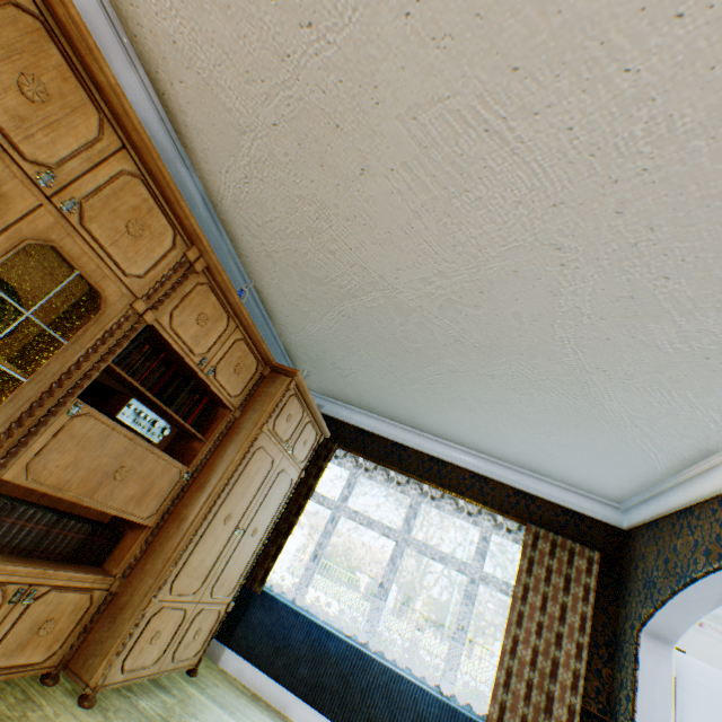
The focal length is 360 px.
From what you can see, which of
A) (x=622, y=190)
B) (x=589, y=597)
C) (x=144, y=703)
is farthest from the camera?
(x=589, y=597)

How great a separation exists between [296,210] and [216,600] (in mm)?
3471

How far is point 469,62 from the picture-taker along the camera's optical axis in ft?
5.00

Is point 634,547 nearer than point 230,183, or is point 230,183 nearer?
point 230,183

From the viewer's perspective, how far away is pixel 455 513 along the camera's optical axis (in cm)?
444

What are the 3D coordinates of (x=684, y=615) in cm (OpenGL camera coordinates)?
(269, -211, -300)

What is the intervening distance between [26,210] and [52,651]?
8.43 feet

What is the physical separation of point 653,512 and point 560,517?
0.93 meters

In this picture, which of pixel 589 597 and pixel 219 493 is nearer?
pixel 219 493

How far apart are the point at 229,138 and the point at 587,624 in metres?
5.19

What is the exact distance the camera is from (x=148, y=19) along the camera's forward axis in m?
1.98

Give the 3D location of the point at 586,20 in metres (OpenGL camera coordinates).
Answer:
(0.80, 1.22, -1.29)

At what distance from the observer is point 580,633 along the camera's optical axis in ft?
11.4

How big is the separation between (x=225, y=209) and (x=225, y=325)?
39.2 inches

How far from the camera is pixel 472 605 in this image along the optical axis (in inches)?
154

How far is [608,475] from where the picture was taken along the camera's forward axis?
3666 mm

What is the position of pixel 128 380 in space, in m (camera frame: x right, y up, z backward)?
(-1.45, -0.12, -2.24)

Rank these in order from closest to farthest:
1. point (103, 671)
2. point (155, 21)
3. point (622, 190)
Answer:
point (622, 190) → point (155, 21) → point (103, 671)

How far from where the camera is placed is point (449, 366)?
3350 millimetres

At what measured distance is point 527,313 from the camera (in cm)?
246

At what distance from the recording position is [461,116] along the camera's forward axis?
1697mm

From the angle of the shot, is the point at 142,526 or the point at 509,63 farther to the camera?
the point at 142,526

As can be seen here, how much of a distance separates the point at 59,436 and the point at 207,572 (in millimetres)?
1825
